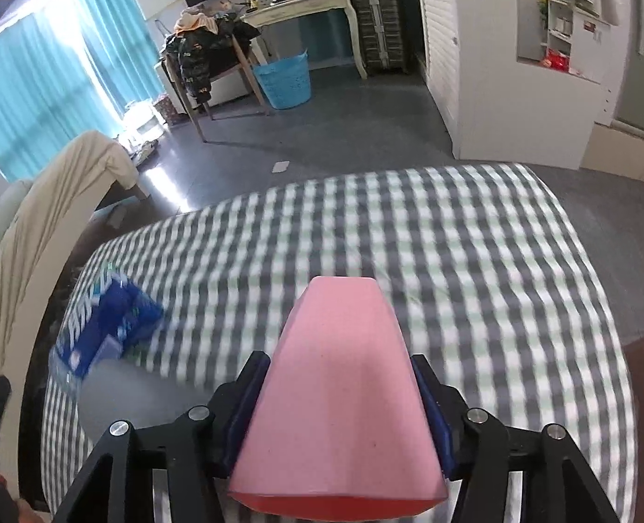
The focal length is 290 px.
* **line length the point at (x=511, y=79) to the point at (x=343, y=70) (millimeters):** 1630
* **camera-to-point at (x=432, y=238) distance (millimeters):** 200
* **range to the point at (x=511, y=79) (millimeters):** 661
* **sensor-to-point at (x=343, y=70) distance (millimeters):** 1934
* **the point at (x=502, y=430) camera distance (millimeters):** 57
